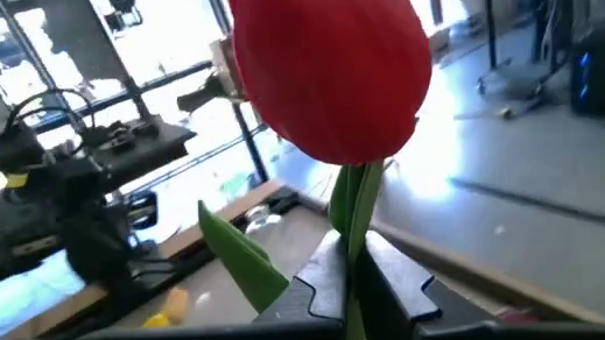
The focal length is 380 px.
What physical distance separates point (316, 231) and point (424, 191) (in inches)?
68.22

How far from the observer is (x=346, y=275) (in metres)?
0.077

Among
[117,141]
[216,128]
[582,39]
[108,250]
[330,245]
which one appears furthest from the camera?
[216,128]

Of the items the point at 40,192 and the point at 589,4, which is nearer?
the point at 40,192

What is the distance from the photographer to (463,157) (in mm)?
2493

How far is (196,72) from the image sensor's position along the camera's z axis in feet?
12.252

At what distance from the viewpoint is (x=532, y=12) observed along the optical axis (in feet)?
10.904

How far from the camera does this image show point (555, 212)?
1.767 metres

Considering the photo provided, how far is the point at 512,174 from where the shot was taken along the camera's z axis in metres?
2.162

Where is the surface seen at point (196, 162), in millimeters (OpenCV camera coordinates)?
(-986, -68, 3595)

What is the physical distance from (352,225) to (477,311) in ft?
0.123

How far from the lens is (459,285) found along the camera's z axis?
0.491 m

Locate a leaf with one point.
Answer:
(241, 266)

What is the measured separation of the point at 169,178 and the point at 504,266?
2934 mm

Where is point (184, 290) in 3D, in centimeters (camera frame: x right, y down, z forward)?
(-20.9, 21.6, 67.6)

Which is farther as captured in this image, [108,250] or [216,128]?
[216,128]

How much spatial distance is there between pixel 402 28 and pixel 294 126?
0.030 meters

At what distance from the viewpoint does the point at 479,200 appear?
203.3 cm
